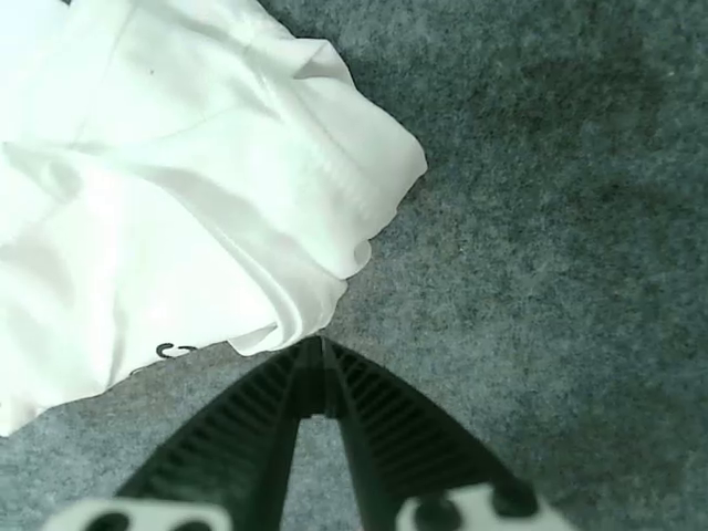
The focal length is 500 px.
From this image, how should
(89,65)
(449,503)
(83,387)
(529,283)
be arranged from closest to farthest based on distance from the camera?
1. (449,503)
2. (89,65)
3. (83,387)
4. (529,283)

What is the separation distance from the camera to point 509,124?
0.184m

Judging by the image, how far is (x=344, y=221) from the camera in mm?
158

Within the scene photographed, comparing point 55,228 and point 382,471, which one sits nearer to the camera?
point 382,471

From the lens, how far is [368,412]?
10.3 centimetres

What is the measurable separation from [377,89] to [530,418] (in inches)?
5.98

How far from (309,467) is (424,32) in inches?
7.27

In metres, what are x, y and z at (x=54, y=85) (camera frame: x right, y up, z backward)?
(-0.093, 0.057, -0.156)

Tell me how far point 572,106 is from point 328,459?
0.576 ft

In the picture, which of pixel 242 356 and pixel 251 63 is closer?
pixel 251 63

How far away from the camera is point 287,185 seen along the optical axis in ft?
0.510

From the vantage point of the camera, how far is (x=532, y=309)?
0.672 feet

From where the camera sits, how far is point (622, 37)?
0.574ft

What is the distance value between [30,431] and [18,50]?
0.163 m

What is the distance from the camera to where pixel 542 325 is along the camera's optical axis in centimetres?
20.7

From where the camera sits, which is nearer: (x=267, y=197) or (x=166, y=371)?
(x=267, y=197)

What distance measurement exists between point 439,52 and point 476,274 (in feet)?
0.278

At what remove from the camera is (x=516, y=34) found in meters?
0.175

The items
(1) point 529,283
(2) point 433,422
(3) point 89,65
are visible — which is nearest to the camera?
(2) point 433,422

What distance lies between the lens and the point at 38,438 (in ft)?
0.747

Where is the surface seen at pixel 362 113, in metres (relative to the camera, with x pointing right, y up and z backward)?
(0.003, 0.049, -0.158)

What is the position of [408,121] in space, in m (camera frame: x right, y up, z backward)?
(0.021, 0.054, -0.185)

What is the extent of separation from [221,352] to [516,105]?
153 millimetres
